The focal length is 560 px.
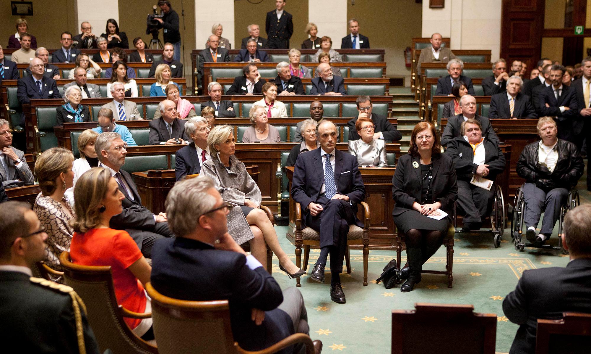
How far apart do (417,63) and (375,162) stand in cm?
546

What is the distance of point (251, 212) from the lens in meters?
3.84

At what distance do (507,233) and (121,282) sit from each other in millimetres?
4421

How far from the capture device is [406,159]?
14.5 ft

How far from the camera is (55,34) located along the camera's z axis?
14.2m

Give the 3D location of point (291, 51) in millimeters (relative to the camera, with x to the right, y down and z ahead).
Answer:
(-67, -1957, 8781)

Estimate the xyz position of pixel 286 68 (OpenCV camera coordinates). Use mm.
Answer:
(-126, -1557, 8094)

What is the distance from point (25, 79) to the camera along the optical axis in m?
7.70

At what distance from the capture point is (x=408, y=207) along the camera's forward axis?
14.3 ft

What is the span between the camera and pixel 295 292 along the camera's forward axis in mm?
2480

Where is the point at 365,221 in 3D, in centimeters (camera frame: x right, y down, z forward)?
(53, 34, 424)

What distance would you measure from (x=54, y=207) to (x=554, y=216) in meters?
4.16

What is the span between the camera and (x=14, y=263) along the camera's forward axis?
1638 mm

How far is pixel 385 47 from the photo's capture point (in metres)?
15.2

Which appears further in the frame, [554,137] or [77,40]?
[77,40]

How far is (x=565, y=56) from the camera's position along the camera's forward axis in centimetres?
1293

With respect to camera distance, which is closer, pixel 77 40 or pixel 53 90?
pixel 53 90

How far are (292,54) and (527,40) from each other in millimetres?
5088

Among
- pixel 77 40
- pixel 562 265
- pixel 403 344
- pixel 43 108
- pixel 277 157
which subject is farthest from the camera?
pixel 77 40

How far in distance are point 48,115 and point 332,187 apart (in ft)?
14.6

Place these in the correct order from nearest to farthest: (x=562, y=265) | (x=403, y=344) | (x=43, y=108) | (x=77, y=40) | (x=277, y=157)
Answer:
(x=403, y=344), (x=562, y=265), (x=277, y=157), (x=43, y=108), (x=77, y=40)

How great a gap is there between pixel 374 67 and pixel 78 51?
202 inches

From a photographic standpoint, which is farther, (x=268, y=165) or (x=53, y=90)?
(x=53, y=90)
